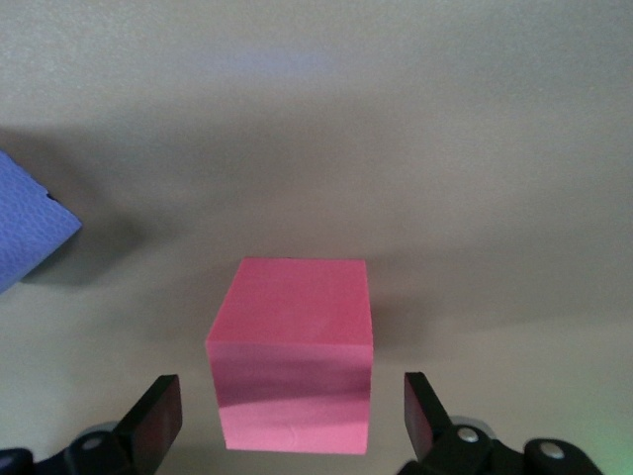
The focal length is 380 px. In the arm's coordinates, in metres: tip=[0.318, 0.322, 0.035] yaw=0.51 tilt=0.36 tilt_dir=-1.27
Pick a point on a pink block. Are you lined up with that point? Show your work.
Pink block: at (291, 343)
Where the gripper would land: (293, 378)
Error right in the image ≈ 0.003 m
Error up in the image ≈ 0.036 m
Image right, in the arm's axes = (cos(yaw), sin(yaw)) = (cos(0.51), sin(0.51)) = (0.873, 0.488)
Image up, in the arm's axes = (-sin(yaw), cos(yaw)) = (-0.488, 0.873)
Move = error right × image right + error up × image up = 0.003 × (0.873, 0.488) + 0.036 × (-0.488, 0.873) = (-0.015, 0.033) m
Target = tip + move = (0.318, 0.322) + (-0.015, 0.033) = (0.303, 0.355) m
Length of the move = √((-0.015)² + 0.033²) = 0.036 m
Lined up (within 0.02 m)? 0.036 ≥ 0.02, so no
